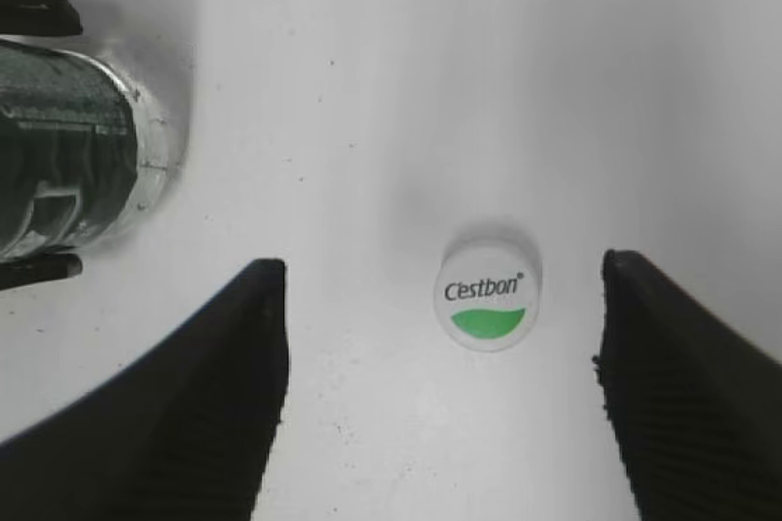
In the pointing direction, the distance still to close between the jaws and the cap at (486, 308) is 0.060m.
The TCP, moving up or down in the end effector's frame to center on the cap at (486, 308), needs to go 0.044m down.
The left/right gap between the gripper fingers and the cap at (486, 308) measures 0.013m to the right.
